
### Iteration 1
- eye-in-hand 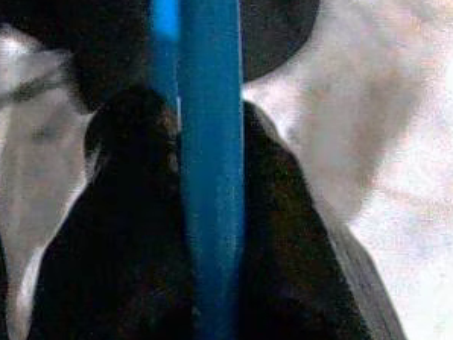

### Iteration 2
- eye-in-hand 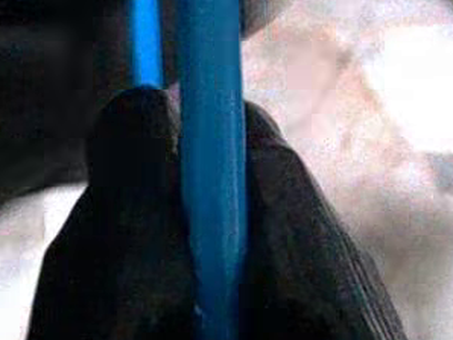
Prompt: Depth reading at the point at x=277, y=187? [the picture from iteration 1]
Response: Roughly 7.0 centimetres


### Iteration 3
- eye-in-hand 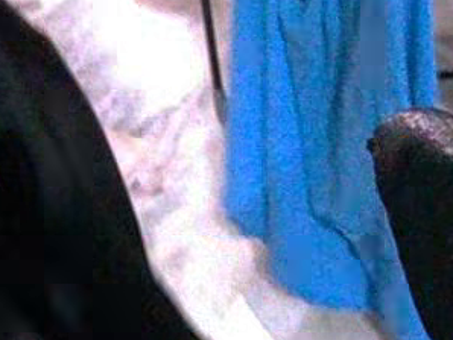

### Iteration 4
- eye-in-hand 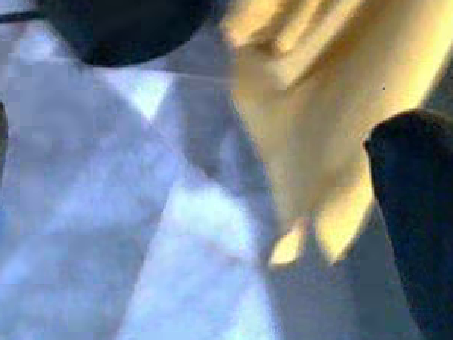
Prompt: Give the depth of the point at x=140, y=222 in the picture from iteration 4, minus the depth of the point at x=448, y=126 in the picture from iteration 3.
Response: 67.7 centimetres

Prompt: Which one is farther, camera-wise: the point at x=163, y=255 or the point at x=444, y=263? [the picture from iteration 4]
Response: The point at x=163, y=255

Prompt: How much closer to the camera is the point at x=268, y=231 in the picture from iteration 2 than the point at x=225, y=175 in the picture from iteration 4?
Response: 75.6 centimetres

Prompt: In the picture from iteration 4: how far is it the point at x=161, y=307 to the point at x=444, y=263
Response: Roughly 66.5 centimetres

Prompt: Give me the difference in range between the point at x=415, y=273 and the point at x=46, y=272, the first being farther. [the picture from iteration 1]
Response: Roughly 58.0 centimetres

